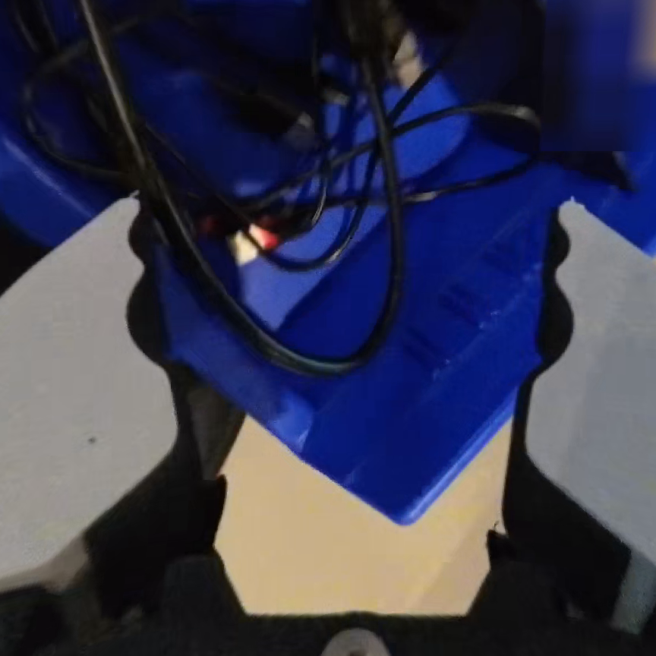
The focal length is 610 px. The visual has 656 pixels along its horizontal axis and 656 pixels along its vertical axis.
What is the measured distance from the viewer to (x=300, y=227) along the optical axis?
235mm

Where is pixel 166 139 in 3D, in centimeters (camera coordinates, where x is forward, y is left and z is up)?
(20.3, 5.4, 6.7)

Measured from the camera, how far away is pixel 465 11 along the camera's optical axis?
186mm

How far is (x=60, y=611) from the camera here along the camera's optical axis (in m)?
0.066

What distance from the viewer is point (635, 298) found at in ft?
0.303

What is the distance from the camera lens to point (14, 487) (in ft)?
0.233

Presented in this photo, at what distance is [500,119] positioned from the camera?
23.5 centimetres

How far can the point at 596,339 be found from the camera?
0.086 m

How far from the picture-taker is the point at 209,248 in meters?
0.232

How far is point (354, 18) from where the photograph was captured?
0.204 m

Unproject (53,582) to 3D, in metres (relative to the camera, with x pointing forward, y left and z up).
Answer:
(0.064, 0.026, -0.023)
